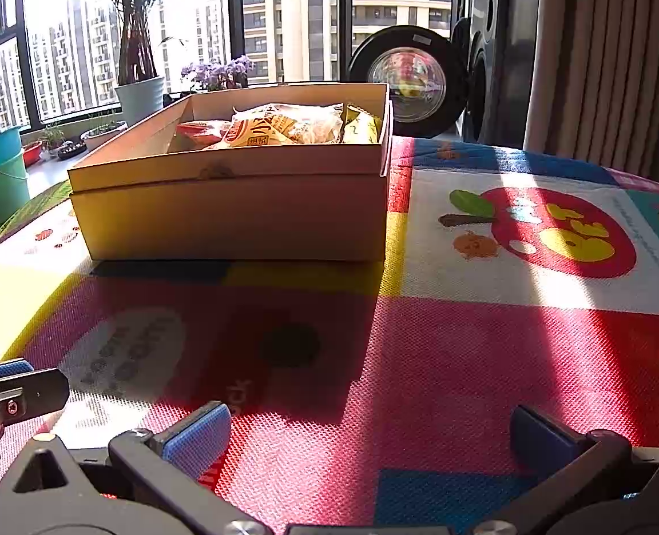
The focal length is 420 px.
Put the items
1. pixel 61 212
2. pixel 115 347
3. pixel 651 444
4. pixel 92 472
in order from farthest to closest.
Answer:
pixel 61 212 > pixel 115 347 > pixel 651 444 > pixel 92 472

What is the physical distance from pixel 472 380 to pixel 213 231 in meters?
0.16

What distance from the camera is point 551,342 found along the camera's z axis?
177 mm

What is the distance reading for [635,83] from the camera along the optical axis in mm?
617

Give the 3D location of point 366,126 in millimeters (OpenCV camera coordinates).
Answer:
(25, -102, 299)

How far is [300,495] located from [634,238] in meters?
0.29

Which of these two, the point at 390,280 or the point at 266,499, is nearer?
the point at 266,499

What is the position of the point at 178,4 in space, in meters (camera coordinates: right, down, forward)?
(-1.008, -1.702, 2.266)

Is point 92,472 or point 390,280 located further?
point 390,280

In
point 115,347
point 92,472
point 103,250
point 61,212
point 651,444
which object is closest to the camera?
point 92,472

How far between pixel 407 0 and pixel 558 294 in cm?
250.4

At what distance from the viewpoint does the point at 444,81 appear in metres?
1.59

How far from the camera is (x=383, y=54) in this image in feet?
5.23

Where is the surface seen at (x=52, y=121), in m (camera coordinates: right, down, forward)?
(-2.274, -1.225, 2.815)

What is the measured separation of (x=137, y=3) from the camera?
200.0 cm

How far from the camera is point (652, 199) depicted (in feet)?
1.03

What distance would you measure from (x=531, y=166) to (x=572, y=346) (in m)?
0.24

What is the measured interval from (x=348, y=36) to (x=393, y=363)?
255.5 cm

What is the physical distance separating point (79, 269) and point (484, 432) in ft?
0.84

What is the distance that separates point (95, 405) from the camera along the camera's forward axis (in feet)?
0.52

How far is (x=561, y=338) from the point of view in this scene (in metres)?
0.18

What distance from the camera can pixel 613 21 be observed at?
0.57 m

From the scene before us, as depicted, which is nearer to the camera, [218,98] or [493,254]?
[493,254]
